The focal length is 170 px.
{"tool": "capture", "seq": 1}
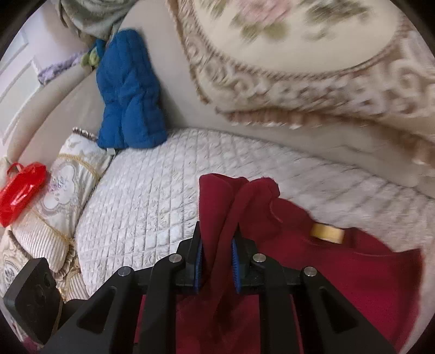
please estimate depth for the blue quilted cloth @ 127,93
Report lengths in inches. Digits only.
16.7
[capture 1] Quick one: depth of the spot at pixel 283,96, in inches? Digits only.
6.3
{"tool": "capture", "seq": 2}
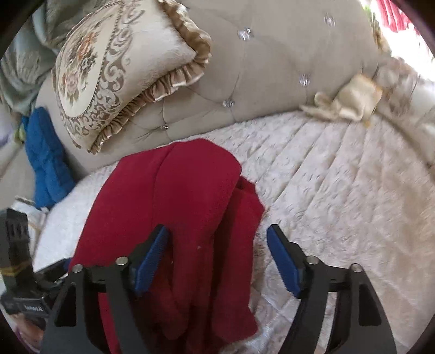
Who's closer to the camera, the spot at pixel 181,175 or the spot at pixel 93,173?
spot at pixel 181,175
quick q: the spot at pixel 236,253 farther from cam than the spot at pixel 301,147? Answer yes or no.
No
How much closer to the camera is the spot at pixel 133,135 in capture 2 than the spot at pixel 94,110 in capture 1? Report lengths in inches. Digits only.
10.6
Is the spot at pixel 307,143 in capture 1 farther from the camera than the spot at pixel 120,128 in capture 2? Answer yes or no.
No
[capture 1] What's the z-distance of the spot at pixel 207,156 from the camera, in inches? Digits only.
15.0
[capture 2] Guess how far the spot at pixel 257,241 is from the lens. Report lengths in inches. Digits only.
5.4
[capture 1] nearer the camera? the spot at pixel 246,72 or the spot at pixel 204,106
spot at pixel 246,72
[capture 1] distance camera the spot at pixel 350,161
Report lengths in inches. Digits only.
9.0
